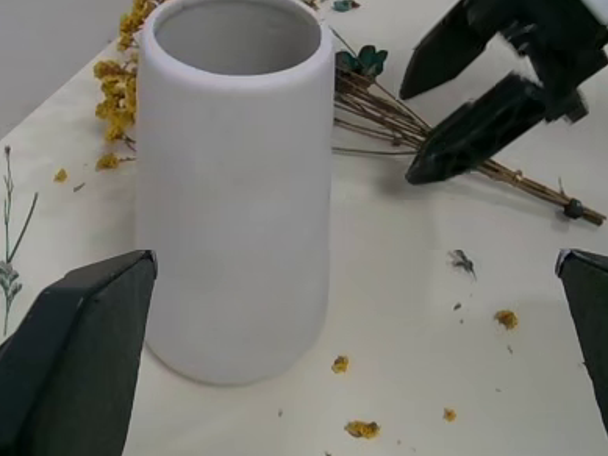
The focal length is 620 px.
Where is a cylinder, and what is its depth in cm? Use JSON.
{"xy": [235, 116], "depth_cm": 16.5}
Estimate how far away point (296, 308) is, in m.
0.228
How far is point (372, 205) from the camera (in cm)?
32.5
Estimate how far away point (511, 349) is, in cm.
27.1
